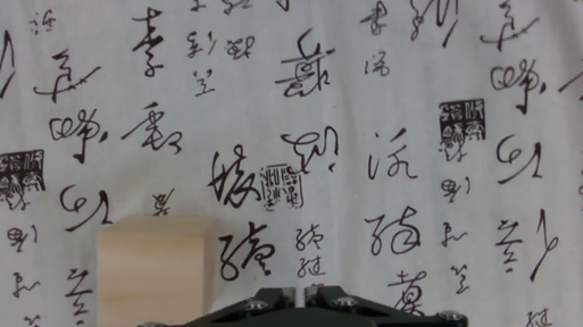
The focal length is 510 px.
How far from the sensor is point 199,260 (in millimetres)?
299

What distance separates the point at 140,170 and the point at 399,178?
0.18 m

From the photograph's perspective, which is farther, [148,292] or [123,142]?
[123,142]

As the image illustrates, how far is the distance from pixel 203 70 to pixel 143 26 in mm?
48

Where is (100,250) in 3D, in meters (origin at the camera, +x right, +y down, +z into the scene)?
(-0.110, 0.050, 0.300)

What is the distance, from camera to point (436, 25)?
0.35 meters

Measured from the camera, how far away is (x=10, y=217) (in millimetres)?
353

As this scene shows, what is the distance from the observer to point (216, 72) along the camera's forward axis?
35.0cm

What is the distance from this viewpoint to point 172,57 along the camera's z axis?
34.8 cm

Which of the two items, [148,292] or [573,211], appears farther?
[573,211]

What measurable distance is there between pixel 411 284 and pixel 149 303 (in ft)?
0.58

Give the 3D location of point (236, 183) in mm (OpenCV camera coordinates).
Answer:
(-38, 14, 355)

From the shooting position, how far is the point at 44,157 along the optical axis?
34.9 centimetres

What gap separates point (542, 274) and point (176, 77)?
0.29 metres

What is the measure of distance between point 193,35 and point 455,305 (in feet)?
0.85

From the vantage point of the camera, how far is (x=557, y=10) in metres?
0.35

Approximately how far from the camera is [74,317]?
357 mm

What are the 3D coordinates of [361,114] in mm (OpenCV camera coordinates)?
(48, -34, 350)

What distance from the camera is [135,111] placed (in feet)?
1.14

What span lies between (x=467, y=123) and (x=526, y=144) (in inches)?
1.74
